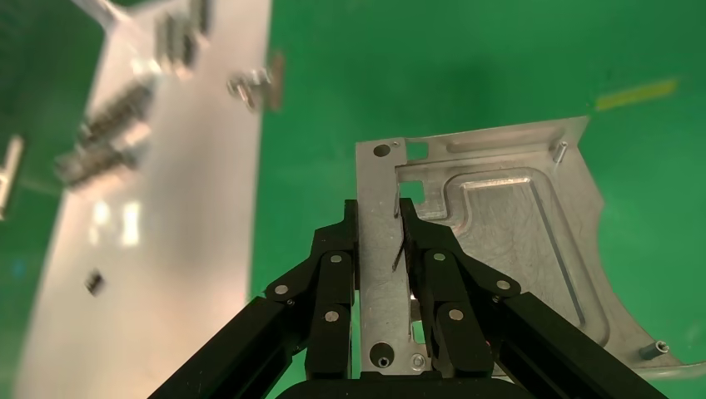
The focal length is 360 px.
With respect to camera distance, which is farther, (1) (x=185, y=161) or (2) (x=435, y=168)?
(1) (x=185, y=161)

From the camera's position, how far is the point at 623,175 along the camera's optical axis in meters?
0.247

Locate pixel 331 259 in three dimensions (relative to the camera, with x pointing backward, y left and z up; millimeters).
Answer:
(-121, 7, -19)

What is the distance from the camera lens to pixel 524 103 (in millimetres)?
285

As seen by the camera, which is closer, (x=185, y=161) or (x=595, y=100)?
(x=595, y=100)

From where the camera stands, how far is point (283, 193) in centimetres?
33.4

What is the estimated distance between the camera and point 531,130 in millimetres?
191

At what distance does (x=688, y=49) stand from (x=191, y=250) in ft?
1.427

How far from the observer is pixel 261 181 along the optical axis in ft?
1.136

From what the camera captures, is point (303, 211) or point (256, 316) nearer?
point (256, 316)

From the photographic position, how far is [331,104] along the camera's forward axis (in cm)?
34.6

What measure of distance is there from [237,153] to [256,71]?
0.321 feet

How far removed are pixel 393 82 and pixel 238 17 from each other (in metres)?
0.234

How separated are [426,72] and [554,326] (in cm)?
27.5

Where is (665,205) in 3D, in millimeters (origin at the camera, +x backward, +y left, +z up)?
(-234, -203, -1)

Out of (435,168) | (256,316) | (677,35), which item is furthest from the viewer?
(677,35)

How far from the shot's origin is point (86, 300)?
37.6 cm

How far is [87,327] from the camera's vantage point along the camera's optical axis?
364 mm

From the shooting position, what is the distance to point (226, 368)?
8.2 centimetres

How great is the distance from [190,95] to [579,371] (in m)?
0.448

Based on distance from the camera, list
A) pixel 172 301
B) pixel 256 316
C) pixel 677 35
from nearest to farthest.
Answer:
pixel 256 316, pixel 677 35, pixel 172 301

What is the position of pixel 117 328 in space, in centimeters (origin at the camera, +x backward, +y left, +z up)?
(-35.1, 23.1, -12.2)

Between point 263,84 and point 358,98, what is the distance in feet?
0.377
